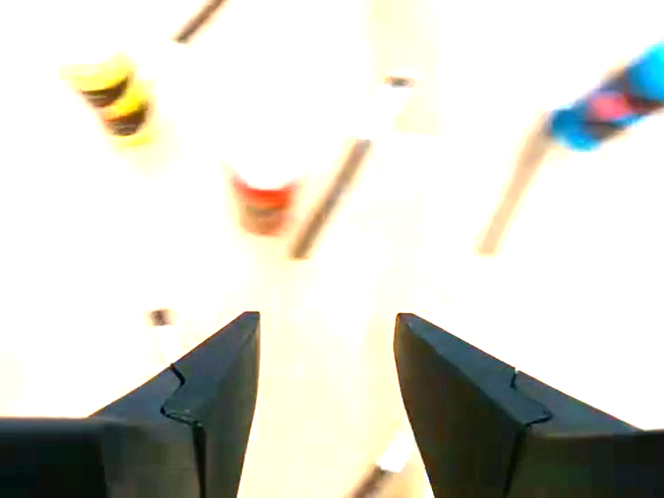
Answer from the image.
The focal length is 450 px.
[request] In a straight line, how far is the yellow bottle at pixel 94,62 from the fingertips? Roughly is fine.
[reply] 16 cm.
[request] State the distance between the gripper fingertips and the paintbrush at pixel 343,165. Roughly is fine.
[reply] 18 cm.
